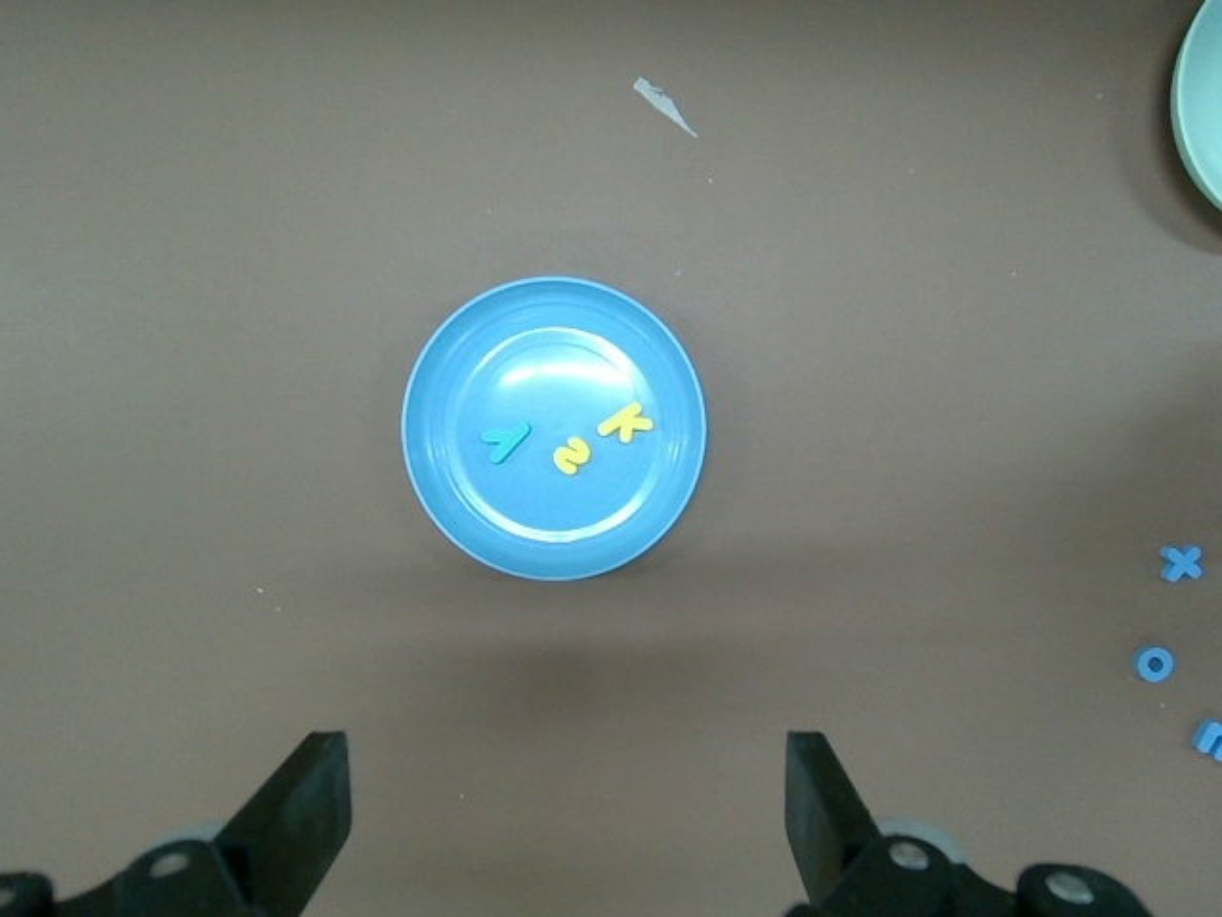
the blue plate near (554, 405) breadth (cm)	19.6
